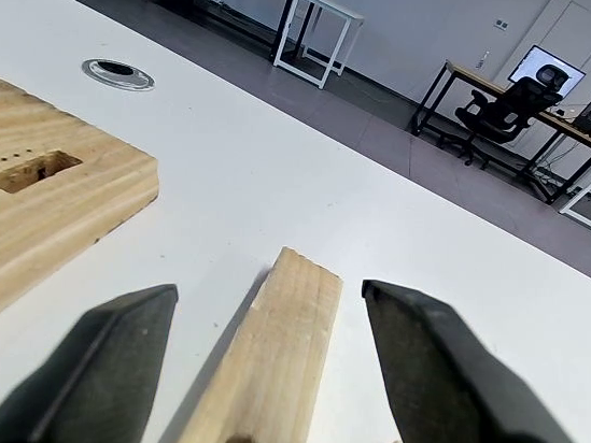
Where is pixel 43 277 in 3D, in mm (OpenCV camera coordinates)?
(-110, 25, 137)

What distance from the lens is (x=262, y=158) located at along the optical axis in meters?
0.30

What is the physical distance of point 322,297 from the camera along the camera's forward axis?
0.542 ft

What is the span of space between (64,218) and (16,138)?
6.1cm

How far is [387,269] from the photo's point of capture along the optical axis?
9.86 inches

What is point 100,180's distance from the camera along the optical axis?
164 millimetres

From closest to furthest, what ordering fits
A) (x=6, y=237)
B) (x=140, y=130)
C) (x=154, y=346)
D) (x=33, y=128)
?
1. (x=154, y=346)
2. (x=6, y=237)
3. (x=33, y=128)
4. (x=140, y=130)

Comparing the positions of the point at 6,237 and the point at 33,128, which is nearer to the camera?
the point at 6,237

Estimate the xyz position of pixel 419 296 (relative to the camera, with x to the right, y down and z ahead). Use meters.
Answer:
(0.029, 0.018, 0.077)

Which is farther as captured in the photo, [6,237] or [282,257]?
[282,257]

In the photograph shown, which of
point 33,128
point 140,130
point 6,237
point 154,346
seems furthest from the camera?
point 140,130

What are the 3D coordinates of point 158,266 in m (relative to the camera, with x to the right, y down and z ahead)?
(-0.073, 0.024, 0.169)

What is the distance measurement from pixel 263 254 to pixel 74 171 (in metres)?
0.11

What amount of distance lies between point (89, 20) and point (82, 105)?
0.20 meters

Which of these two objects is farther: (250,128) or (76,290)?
(250,128)

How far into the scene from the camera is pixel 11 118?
0.570 ft

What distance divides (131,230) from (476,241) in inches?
12.53

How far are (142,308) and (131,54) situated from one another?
1.262ft

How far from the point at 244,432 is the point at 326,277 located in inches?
3.67

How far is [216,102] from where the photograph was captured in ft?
1.17

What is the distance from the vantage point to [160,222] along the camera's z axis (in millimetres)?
195

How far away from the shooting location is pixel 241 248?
0.20m

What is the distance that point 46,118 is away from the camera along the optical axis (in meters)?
0.19
